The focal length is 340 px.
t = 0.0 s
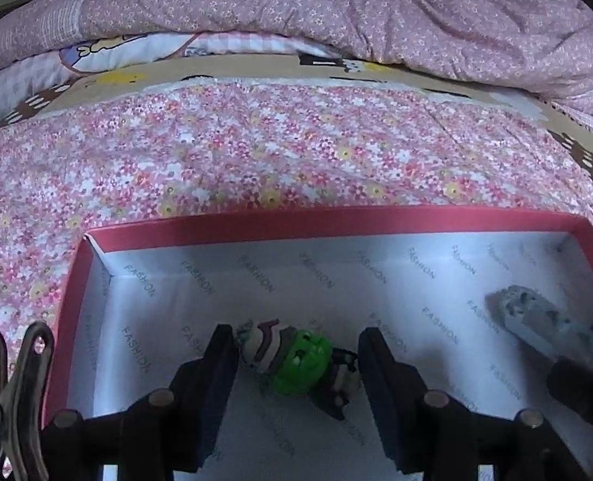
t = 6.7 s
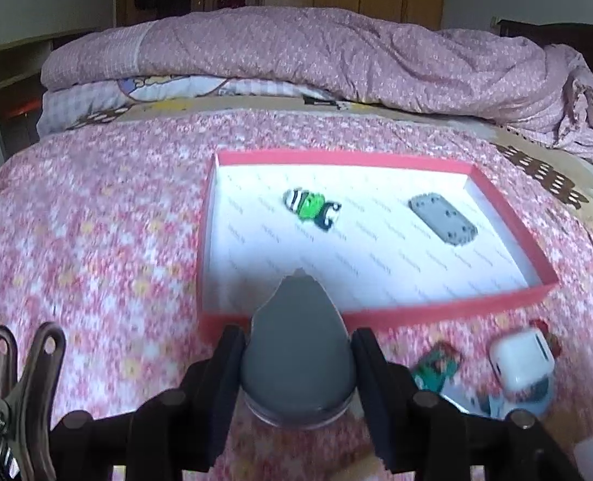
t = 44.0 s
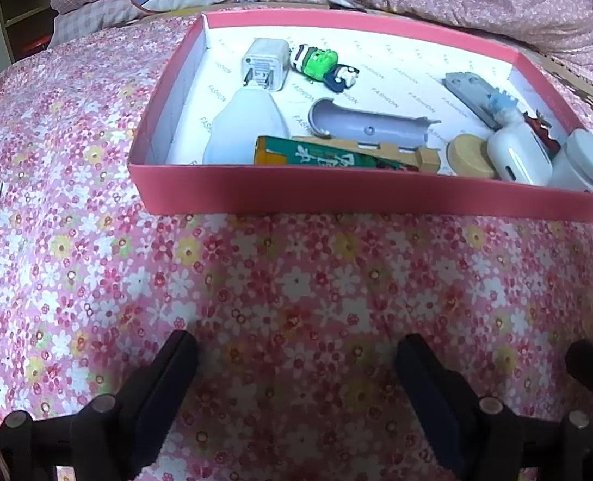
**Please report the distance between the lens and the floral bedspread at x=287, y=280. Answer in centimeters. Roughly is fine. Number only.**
13

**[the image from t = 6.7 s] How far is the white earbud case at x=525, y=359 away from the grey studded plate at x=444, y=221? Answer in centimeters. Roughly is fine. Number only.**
15

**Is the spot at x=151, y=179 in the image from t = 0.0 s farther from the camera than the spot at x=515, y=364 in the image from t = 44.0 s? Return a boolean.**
True

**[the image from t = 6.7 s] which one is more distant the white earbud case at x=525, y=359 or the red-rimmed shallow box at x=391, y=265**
red-rimmed shallow box

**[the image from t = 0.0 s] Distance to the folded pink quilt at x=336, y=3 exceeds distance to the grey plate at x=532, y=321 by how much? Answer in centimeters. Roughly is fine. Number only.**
33

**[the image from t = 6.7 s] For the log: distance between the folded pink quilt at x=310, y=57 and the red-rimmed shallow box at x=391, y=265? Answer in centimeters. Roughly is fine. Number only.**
60

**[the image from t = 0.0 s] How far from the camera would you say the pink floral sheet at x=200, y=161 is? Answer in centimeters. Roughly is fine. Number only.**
22

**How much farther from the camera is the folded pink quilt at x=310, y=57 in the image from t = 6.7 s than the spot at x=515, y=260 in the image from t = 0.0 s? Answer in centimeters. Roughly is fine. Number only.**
51

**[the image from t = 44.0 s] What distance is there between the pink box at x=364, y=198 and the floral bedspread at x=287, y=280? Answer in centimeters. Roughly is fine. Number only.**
5

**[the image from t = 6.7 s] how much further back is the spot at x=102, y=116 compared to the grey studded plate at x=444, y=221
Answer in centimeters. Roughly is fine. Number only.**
32

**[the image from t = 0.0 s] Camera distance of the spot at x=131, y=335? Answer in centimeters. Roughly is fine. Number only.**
12

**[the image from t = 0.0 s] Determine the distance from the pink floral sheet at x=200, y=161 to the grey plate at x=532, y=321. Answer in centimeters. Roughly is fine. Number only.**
23

